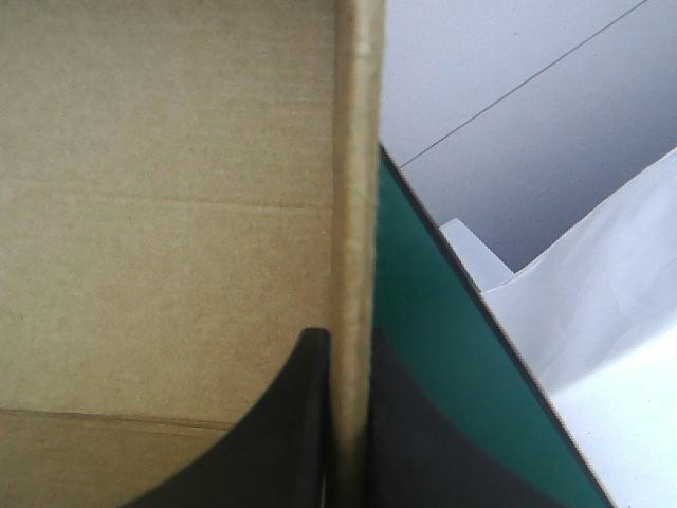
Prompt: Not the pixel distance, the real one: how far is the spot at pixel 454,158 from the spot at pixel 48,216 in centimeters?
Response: 55.8

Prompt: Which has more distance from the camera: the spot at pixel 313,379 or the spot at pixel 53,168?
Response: spot at pixel 53,168

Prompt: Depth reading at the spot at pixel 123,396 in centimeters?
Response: 19.0

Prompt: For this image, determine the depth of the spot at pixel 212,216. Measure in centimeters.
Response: 17.9

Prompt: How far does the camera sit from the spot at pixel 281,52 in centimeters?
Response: 16.7

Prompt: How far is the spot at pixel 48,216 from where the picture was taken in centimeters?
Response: 18.4

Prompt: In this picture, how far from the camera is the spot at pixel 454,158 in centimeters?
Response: 67.4

